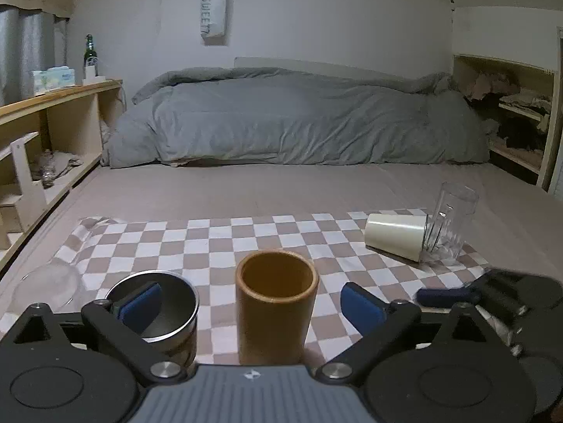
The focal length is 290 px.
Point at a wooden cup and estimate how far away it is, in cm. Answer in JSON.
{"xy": [276, 283], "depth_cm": 27.5}
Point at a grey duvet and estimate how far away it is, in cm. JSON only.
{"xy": [235, 115], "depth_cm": 106.2}
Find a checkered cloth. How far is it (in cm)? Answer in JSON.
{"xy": [108, 250], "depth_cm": 45.1}
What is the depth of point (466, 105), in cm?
126.2
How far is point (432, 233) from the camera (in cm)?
42.6
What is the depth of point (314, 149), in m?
1.103
